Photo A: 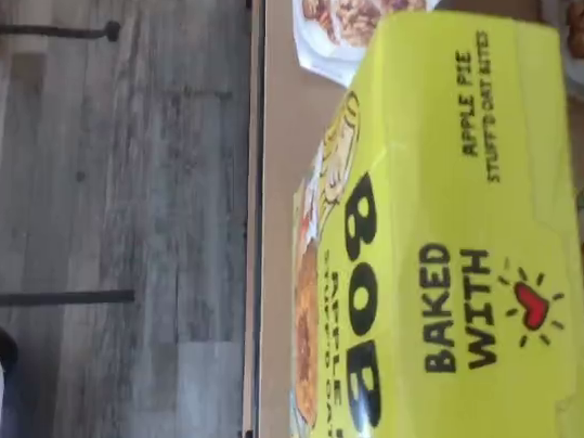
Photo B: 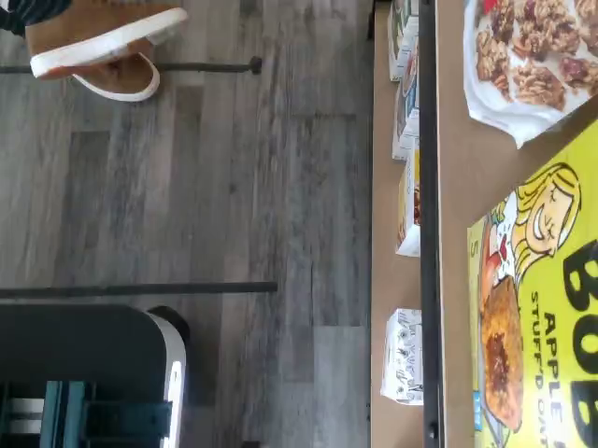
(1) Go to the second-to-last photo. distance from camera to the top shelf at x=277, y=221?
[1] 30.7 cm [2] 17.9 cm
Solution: [1] 30.7 cm
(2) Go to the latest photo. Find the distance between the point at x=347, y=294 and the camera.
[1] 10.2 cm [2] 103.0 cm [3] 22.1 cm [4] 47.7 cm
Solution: [2] 103.0 cm
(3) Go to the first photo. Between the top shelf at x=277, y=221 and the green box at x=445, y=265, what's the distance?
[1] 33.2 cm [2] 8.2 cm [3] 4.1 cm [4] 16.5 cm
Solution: [4] 16.5 cm
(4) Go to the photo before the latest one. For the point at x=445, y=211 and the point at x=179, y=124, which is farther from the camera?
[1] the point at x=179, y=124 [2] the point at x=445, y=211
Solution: [1] the point at x=179, y=124
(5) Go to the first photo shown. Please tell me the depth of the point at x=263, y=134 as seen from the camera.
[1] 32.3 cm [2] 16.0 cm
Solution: [1] 32.3 cm
